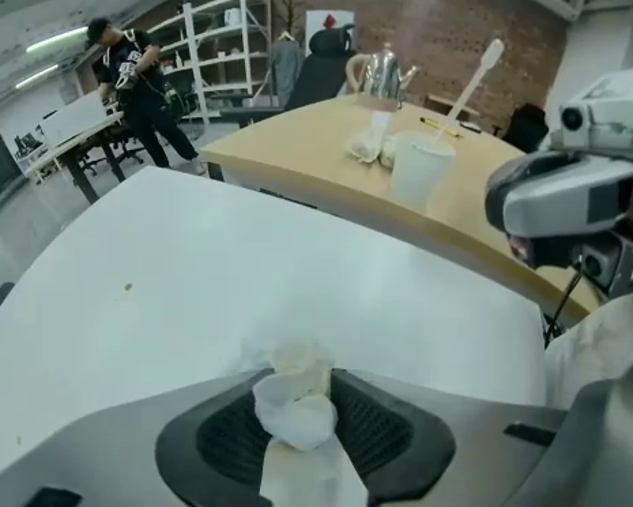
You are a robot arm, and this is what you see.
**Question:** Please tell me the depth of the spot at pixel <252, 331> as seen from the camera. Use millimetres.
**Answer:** Somewhere near 129 millimetres.

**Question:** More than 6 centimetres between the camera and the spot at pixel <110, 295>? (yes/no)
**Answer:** yes

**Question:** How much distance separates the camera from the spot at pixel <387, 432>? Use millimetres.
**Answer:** The spot at pixel <387, 432> sits about 60 millimetres away.

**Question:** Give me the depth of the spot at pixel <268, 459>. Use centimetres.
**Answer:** About 7.9 centimetres from the camera.

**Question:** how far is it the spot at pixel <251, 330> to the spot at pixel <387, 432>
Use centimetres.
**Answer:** Just about 10.1 centimetres.

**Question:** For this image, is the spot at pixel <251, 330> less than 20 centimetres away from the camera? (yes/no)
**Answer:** yes

